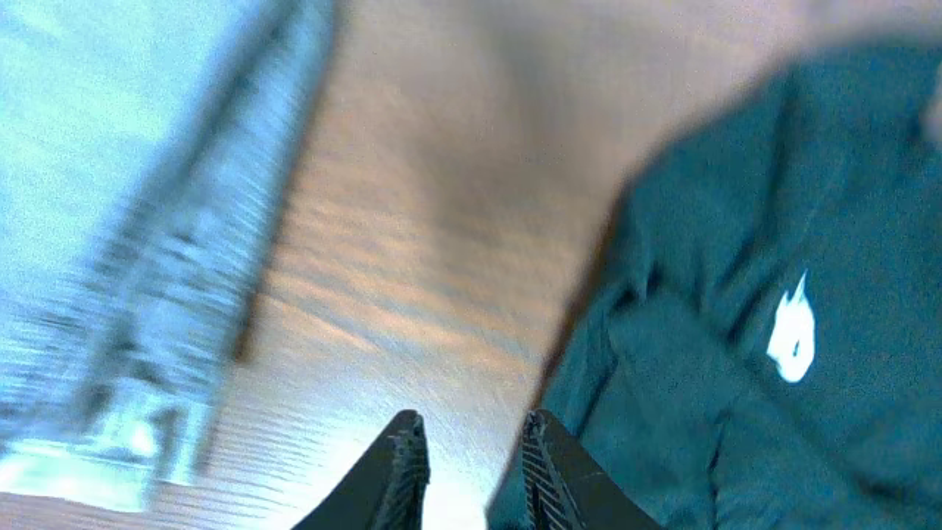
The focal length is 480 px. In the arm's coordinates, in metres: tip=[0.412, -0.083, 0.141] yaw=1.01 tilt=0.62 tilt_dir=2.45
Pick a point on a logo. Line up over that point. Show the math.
Logo: at (789, 351)
Spot straight below the gripper: (445, 378)
Error right in the picture ≈ 0.182 m
Error up in the picture ≈ 0.014 m
Picture right, in the arm's axes = (cos(yaw), sin(yaw)) = (cos(1.01), sin(1.01)) = (0.532, 0.847)
Picture up, in the arm's axes = (-sin(yaw), cos(yaw)) = (-0.847, 0.532)
Move = error right * picture right + error up * picture up = 0.182 * (0.532, 0.847) + 0.014 * (-0.847, 0.532) = (0.085, 0.162) m
New position = tip + move = (0.412, -0.083) + (0.085, 0.162) = (0.497, 0.079) m
Length of the move = sqrt(0.085^2 + 0.162^2) = 0.183 m
Lined up before moving (within 0.02 m)? 0.183 >= 0.02, so no
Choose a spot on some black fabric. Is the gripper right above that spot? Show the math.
Black fabric: at (786, 198)
Spot straight below the gripper: (445, 378)
Error right in the picture ≈ 0.184 m
Error up in the picture ≈ 0.097 m
Picture right, in the arm's axes = (cos(yaw), sin(yaw)) = (cos(1.01), sin(1.01)) = (0.532, 0.847)
Picture up, in the arm's axes = (-sin(yaw), cos(yaw)) = (-0.847, 0.532)
Move = error right * picture right + error up * picture up = 0.184 * (0.532, 0.847) + 0.097 * (-0.847, 0.532) = (0.016, 0.207) m
New position = tip + move = (0.412, -0.083) + (0.016, 0.207) = (0.428, 0.124) m
Length of the move = sqrt(0.016^2 + 0.207^2) = 0.208 m
Lined up (within 0.02 m)? 0.208 >= 0.02, so no
